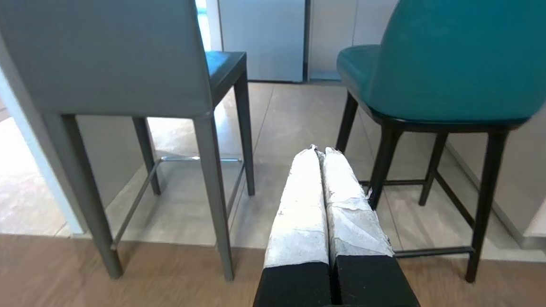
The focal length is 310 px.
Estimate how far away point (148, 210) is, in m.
1.19
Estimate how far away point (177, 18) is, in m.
0.54
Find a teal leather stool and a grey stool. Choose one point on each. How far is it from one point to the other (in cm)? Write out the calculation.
Teal leather stool: at (464, 69), depth ≈ 53.7 cm
Grey stool: at (110, 60), depth ≈ 58.3 cm
Offset across the image ≈ 65.6 cm
Depth offset = 58.3 - 53.7 = 4.6 cm
Straight-line distance = √(offset across the image² + depth offset²) = √(65.6² + 4.6²) = 65.8 cm
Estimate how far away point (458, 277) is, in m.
0.97
